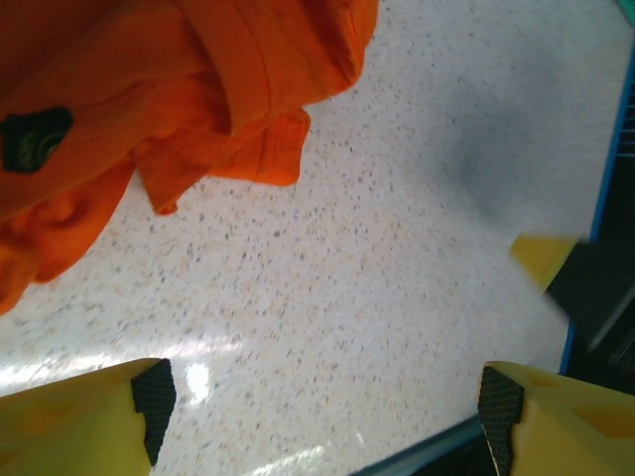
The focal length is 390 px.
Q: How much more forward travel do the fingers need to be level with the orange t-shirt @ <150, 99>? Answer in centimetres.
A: 6.9 centimetres
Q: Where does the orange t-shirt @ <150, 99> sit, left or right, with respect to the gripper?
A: left
